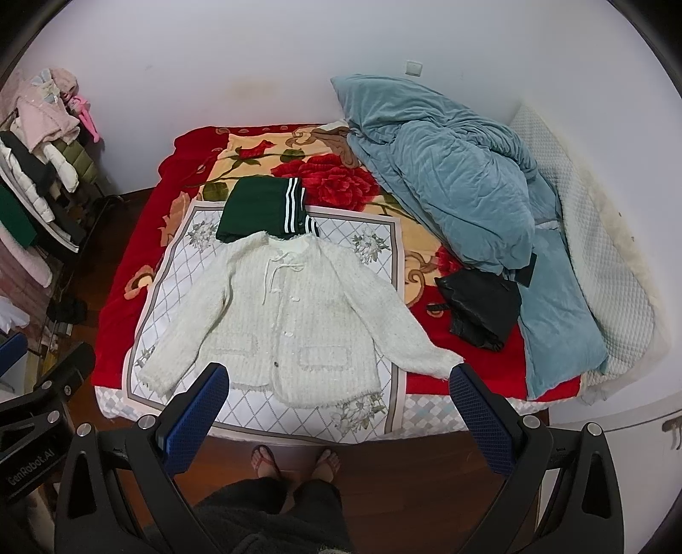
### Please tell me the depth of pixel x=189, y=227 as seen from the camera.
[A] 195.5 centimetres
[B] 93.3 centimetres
B

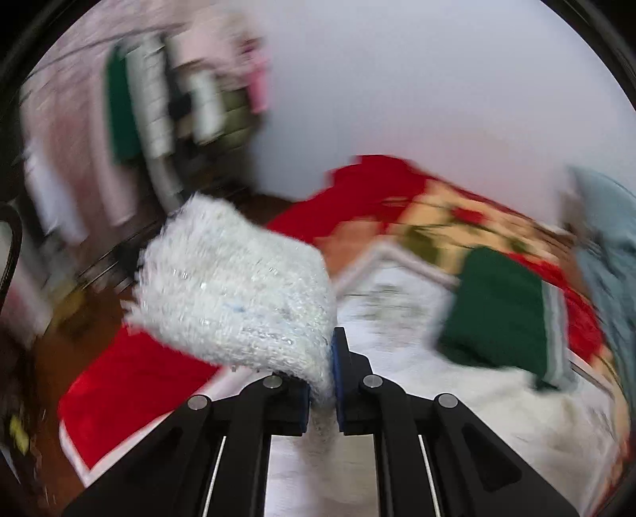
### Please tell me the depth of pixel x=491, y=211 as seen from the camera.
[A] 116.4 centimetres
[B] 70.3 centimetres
B

